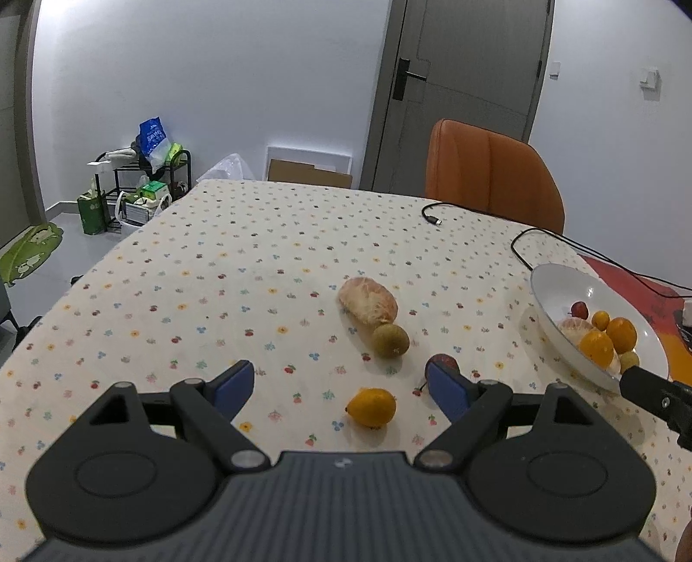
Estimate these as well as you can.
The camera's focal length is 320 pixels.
[request] Depth-wise, how much farther is the point at column 414, row 304 than the point at column 122, row 359 in cm?
[reply] Roughly 10.5 cm.
[request] I want to know how far the point at column 99, row 375 is from the camera. Report lengths in cm.
[reply] Roughly 17.0 cm.
[request] Tell me the distance from the camera to the point at column 309, row 29. Report lengths in cm.
[reply] Roughly 119.8 cm.
